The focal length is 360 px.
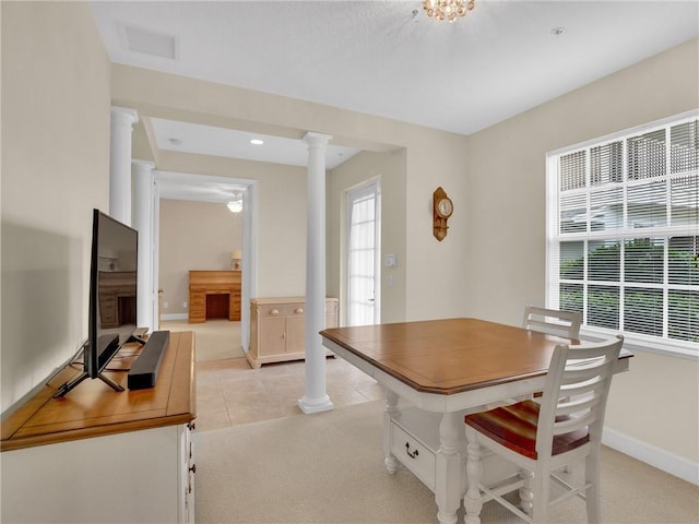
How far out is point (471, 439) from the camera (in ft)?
5.35

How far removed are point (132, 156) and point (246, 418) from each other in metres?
2.85

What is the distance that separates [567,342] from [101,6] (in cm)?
307

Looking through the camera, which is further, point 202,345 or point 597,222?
point 202,345

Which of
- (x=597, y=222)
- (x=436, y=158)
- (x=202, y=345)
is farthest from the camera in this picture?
(x=202, y=345)

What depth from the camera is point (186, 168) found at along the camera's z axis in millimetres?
4316

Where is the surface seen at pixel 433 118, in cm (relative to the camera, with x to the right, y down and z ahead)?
(78, -135, 335)

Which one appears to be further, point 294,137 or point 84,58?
point 294,137

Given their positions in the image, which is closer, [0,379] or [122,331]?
[0,379]

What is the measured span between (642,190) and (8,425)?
3.38 meters

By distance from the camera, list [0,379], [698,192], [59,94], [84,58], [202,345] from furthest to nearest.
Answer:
[202,345] → [698,192] → [84,58] → [59,94] → [0,379]

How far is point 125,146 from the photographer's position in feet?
8.34

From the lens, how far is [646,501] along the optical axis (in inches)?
75.9

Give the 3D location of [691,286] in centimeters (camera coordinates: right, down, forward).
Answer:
(206, 15, 215)

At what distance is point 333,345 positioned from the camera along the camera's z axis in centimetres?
200

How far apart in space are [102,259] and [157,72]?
74.6 inches

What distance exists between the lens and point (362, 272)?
4.59m

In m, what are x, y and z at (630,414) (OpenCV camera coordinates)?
(1.91, 1.03, 2.42)

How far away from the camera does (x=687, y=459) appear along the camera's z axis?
7.01 ft

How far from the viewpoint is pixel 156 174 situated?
4.31 m

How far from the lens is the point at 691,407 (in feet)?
6.98

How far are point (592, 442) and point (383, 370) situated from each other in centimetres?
97

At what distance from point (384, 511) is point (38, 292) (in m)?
1.83
